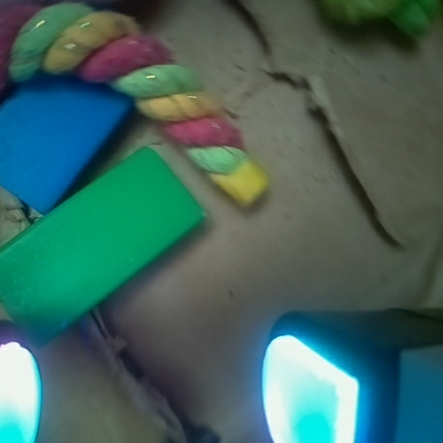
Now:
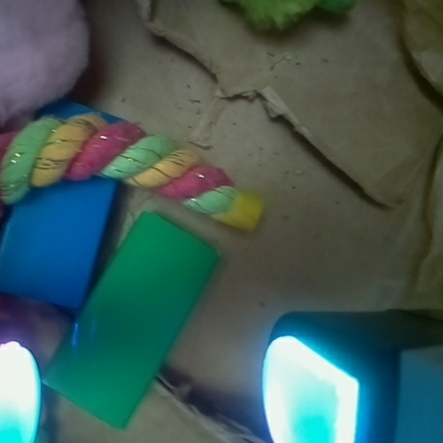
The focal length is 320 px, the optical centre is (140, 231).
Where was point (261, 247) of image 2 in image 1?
[251, 237]
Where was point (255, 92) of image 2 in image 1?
[302, 78]
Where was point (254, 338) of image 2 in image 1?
[210, 326]
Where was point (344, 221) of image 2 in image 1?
[346, 242]
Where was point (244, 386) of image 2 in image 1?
[181, 371]
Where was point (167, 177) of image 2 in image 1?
[181, 113]
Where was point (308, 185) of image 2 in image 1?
[323, 192]
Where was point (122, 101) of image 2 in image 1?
[168, 40]
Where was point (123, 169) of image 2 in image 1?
[140, 85]
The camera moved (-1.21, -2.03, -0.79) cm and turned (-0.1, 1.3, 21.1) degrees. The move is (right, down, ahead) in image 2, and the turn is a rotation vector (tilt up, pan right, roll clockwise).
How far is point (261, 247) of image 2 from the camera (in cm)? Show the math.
Match in image 1: (251, 237)
Lens distortion: small
With the camera's turn undone = (251, 237) rotated by (0.1, -1.3, -21.1) degrees = (238, 198)
Shift in y = 198 - 247 = -49 px
Pixels from centre = 198 - 231 = -33 px
Depth = (focal length · move down - pixels from centre · move ahead) / shift = (320 · (-2.03) - (-33) · (-0.79)) / (-49) = (-649.6 - 26.07) / (-49) = -675.67 / (-49) = 13.8 cm
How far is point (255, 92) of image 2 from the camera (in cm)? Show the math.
Match in image 1: (302, 78)
Lens distortion: too large to triangulate
Depth by eye ≈ 12.6 cm
